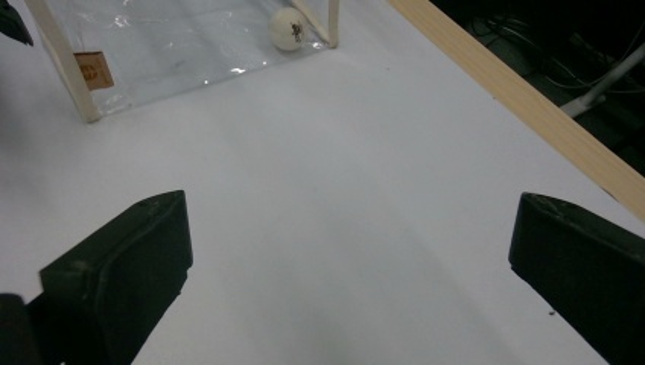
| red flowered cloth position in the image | Red flowered cloth not found. |
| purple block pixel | Not in the image. |
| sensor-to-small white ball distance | 32 centimeters. |
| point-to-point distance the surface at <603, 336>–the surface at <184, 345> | 20 centimeters. |
